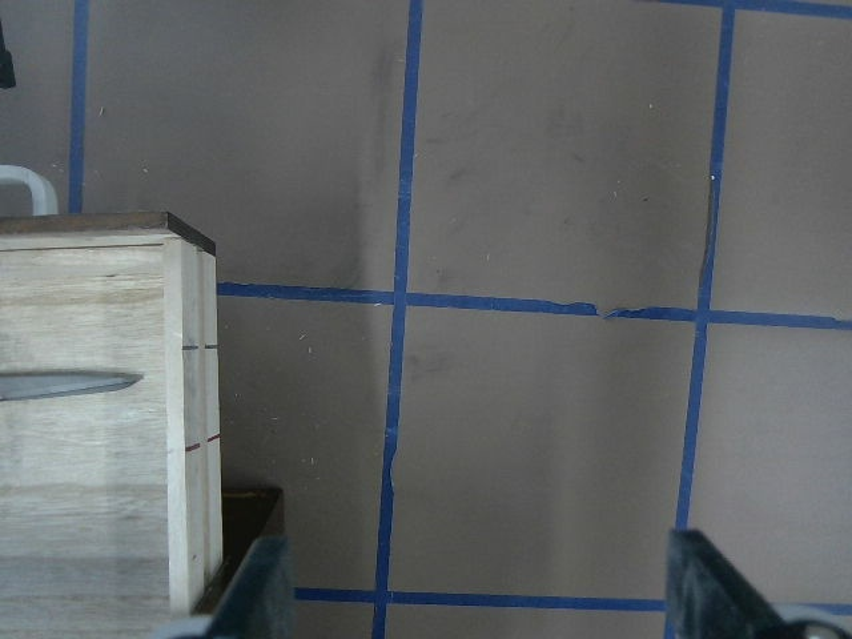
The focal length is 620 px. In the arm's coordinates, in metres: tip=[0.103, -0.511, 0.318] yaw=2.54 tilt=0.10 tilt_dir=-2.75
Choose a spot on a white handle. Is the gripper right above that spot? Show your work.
White handle: pixel (43, 192)
Going straight down, the gripper lands at: (426, 386)
Error right in the picture: about -0.208 m
Error up in the picture: about 0.128 m
Picture right, in the arm's axes = (cos(yaw), sin(yaw)) = (cos(2.54), sin(2.54)) = (-0.824, 0.566)
Picture up, in the arm's axes = (-sin(yaw), cos(yaw)) = (-0.566, -0.824)
Move = error right * picture right + error up * picture up = -0.208 * (-0.824, 0.566) + 0.128 * (-0.566, -0.824) = (0.099, -0.223) m
New position = tip + move = (0.103, -0.511) + (0.099, -0.223) = (0.202, -0.734) m
Length of the move = sqrt(0.099^2 + (-0.223)^2) = 0.244 m
Lined up (within 0.02 m)? 0.244 >= 0.02, so no
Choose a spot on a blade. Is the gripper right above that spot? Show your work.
Blade: pixel (75, 382)
Going straight down, the gripper lands at: (426, 386)
Error right in the picture: about -0.205 m
Error up in the picture: about 0.023 m
Picture right, in the arm's axes = (cos(yaw), sin(yaw)) = (cos(2.54), sin(2.54)) = (-0.824, 0.566)
Picture up, in the arm's axes = (-sin(yaw), cos(yaw)) = (-0.566, -0.824)
Move = error right * picture right + error up * picture up = -0.205 * (-0.824, 0.566) + 0.023 * (-0.566, -0.824) = (0.156, -0.135) m
New position = tip + move = (0.103, -0.511) + (0.156, -0.135) = (0.259, -0.646) m
Length of the move = sqrt(0.156^2 + (-0.135)^2) = 0.206 m
Lined up (within 0.02 m)? 0.206 >= 0.02, so no
